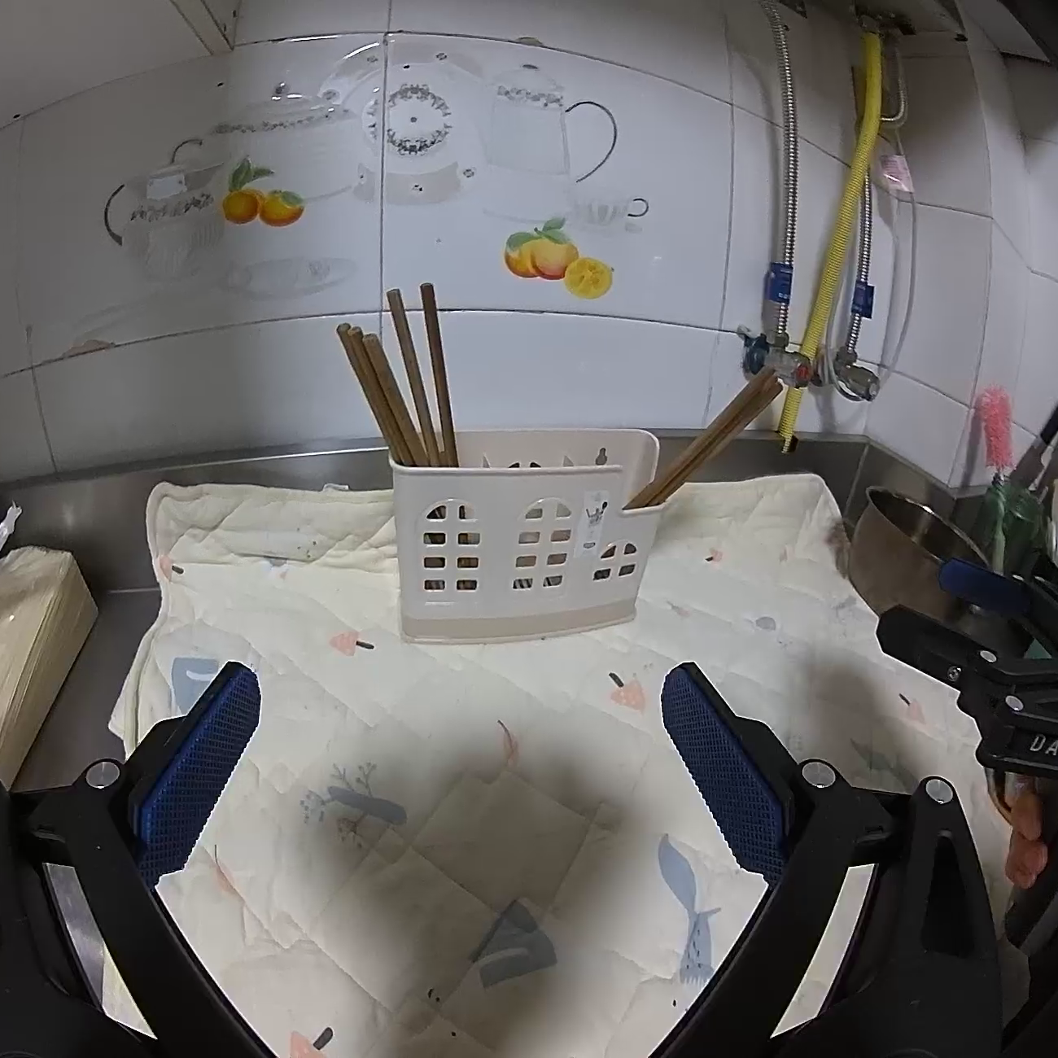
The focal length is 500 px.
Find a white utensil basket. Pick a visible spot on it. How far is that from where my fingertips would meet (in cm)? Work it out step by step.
Where the fingertips would meet: pixel (459, 656), depth ≈ 13.1 cm
White utensil basket: pixel (521, 541), depth ≈ 32.8 cm
Forward = object depth − fingertip depth = 32.8 − 13.1 = 19.7 cm
Right of the fingertips ≈ 4.0 cm
Down from the fingertips ≈ -2.4 cm
Distance = √(forward² + right² + down²) = √(19.7² + 4.0² + (-2.4)²) = 20.2 cm
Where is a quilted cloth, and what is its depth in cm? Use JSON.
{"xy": [448, 850], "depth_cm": 22.5}
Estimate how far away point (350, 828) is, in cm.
23.3
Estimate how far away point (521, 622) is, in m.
0.364
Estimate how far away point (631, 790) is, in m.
0.254
